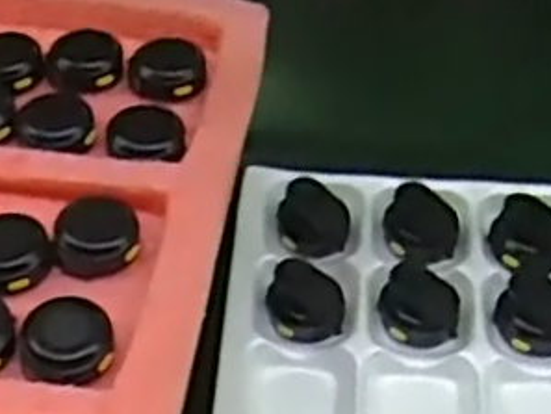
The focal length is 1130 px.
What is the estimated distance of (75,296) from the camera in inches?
14.31

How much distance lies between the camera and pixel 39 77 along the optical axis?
436mm

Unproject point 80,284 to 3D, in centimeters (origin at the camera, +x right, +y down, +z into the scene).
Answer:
(-6.5, 2.6, 37.5)

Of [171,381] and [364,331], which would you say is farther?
[364,331]

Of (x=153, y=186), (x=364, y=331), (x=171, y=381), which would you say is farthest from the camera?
(x=364, y=331)

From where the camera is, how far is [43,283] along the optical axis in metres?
0.374

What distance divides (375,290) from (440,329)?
0.095ft

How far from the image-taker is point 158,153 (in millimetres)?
412

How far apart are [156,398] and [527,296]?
6.59 inches

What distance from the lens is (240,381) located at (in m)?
0.432

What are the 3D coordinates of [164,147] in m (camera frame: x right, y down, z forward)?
(-0.041, -0.022, 0.414)

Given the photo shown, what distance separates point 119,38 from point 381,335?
158mm

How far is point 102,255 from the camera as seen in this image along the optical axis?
382 millimetres

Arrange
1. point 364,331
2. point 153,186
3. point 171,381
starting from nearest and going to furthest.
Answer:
point 171,381, point 153,186, point 364,331

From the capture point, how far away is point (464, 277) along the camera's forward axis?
0.460m

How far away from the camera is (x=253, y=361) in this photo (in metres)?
0.441

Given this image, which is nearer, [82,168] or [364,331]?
[82,168]

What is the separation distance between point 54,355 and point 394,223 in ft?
0.592

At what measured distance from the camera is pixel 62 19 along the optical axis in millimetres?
459

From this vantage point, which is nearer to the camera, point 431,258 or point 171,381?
point 171,381

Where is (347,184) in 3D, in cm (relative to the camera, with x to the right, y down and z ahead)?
(3.1, -1.0, 49.8)

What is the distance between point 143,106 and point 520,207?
16.4 centimetres
